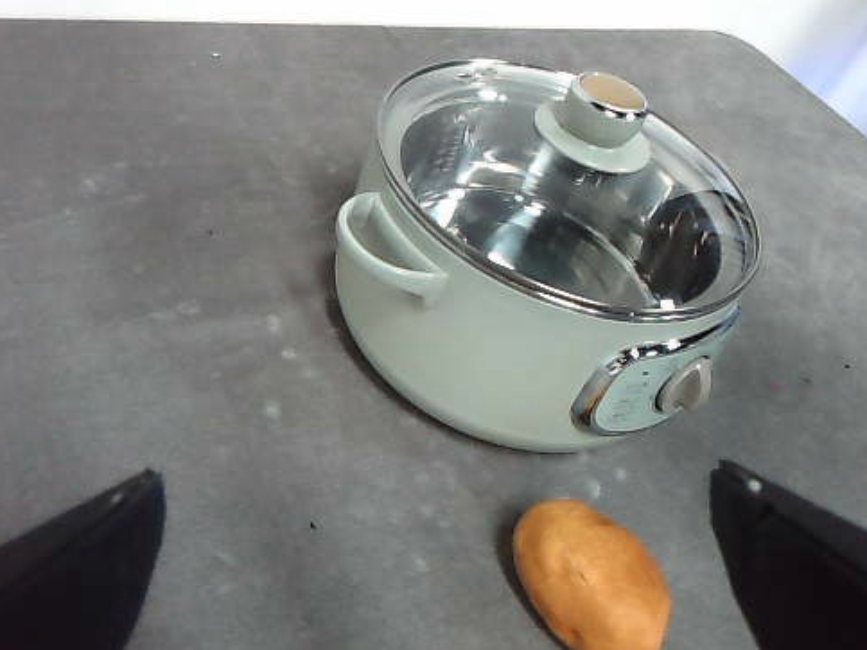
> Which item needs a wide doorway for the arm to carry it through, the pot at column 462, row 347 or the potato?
the pot
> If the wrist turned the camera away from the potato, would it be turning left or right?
left
